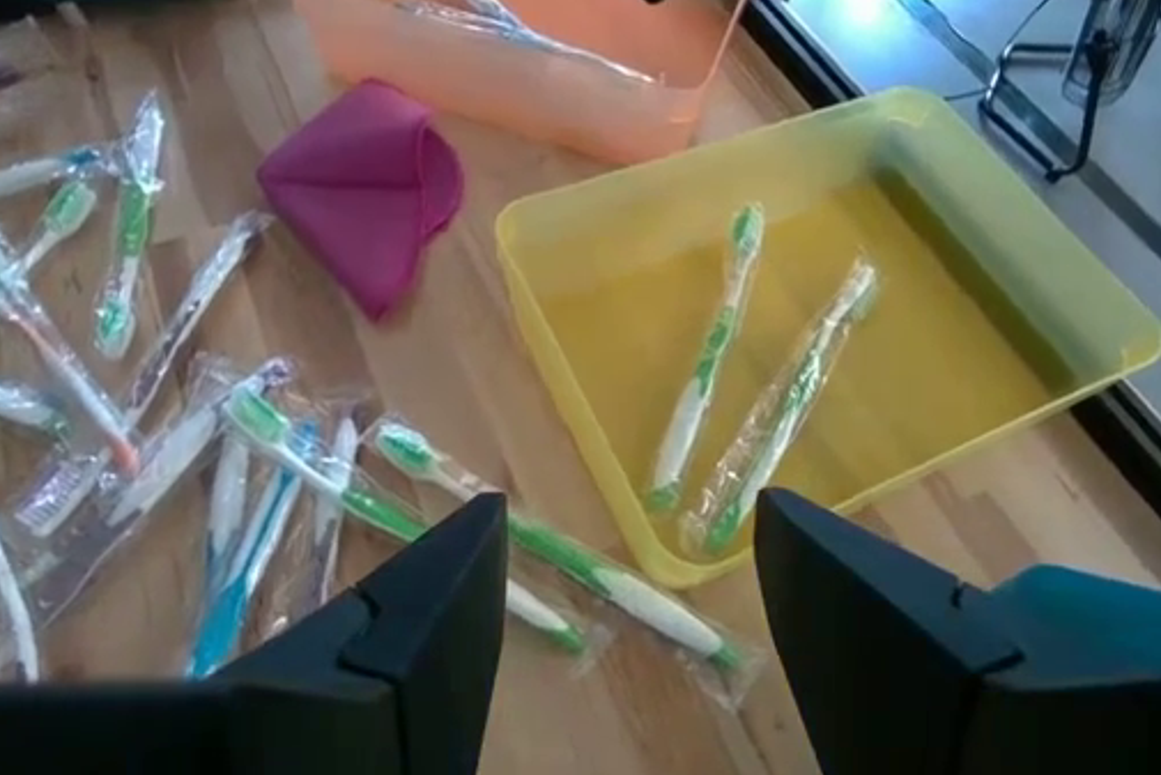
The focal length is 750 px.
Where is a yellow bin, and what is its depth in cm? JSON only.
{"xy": [1017, 320], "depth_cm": 38.4}
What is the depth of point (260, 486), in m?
0.327
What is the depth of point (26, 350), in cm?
35.6
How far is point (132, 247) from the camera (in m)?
0.390
